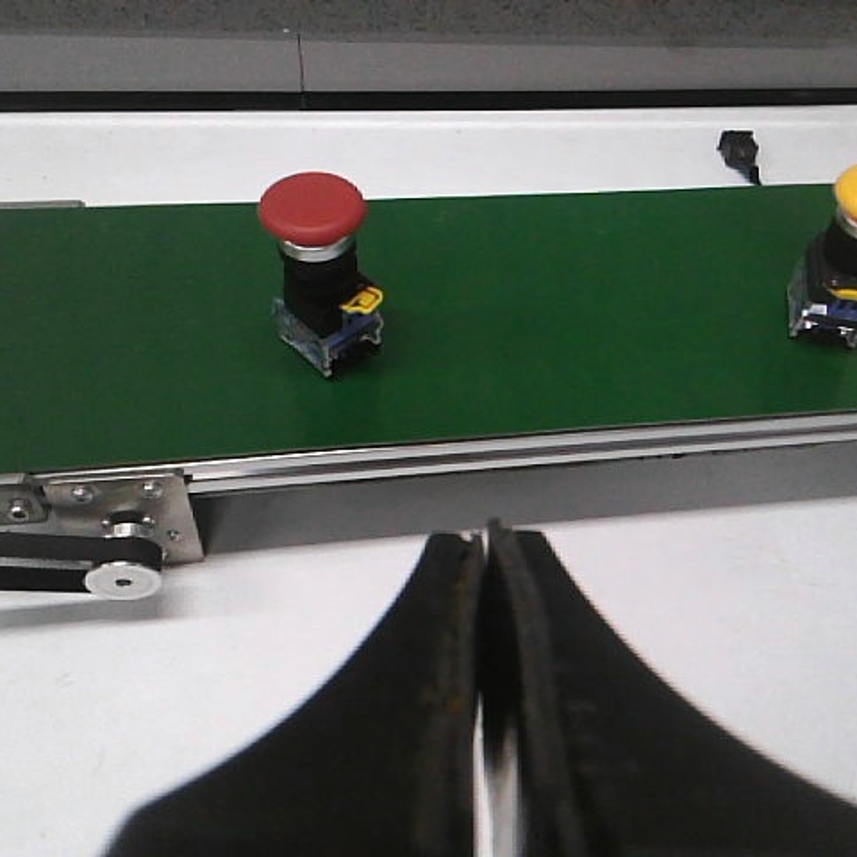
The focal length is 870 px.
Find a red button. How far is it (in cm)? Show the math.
Position in the image: (311, 209)
Edge pixels: (259, 208), (366, 208)
Apparent size = 366 - 259 = 107 px
Actual size ≈ 3.8 cm
Distance = focal length · actual size / apparent size = 870 · 3.8 / 107 = 30.9 cm
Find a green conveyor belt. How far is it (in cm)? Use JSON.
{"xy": [88, 338], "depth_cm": 36.3}
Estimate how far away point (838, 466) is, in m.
0.440
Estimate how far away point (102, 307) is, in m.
0.375
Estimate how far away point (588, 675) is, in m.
0.081
